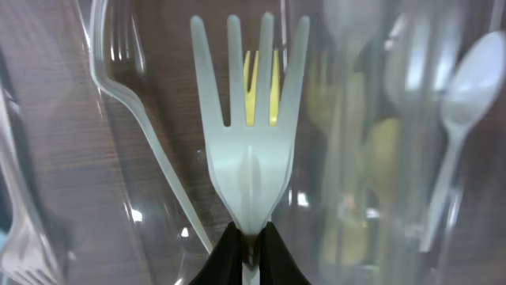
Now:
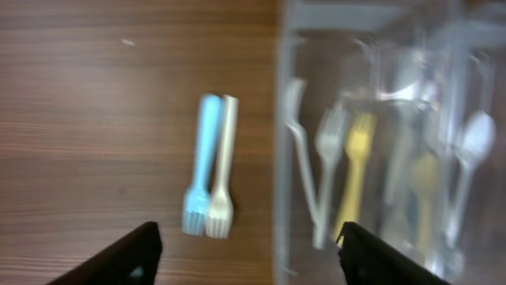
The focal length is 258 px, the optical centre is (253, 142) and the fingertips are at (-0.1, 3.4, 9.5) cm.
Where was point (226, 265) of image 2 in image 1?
out of view
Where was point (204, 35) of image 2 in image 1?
out of view
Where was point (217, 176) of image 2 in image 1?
[10, 197]
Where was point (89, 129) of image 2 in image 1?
out of view
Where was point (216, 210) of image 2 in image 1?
[16, 258]
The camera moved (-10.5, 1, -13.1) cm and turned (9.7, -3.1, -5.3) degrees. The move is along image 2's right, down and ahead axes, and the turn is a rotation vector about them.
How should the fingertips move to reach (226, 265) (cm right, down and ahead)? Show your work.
Match in image 1: out of view, so can't triangulate
Estimated depth ≈ 31.3 cm
Right of the camera = (x − centre x) × depth ÷ focal length = (226 − 253) × 31.3 ÷ 258 = -3.3 cm
Down from the camera = (y − centre y) × depth ÷ focal length = (265 − 142) × 31.3 ÷ 258 = 14.9 cm
Offset = (right, down, depth) − fingertips = (-3.3, 14.9, 31.3) − (-0.1, 3.4, 9.5) = (-3.2, 11.5, 21.8) cm
Between the fingers? no
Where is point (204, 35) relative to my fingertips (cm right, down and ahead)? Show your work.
Match in image 1: out of view, so can't triangulate
Estimated depth ≈ 27.7 cm
Right of the camera = (x − centre x) × depth ÷ focal length = (204 − 253) × 27.7 ÷ 258 = -5.3 cm
Down from the camera = (y − centre y) × depth ÷ focal length = (35 − 142) × 27.7 ÷ 258 = -11.5 cm
Offset = (right, down, depth) − fingertips = (-5.3, -11.5, 27.7) − (-0.1, 3.4, 9.5) = (-5.2, -14.9, 18.2) cm
Between the fingers? no
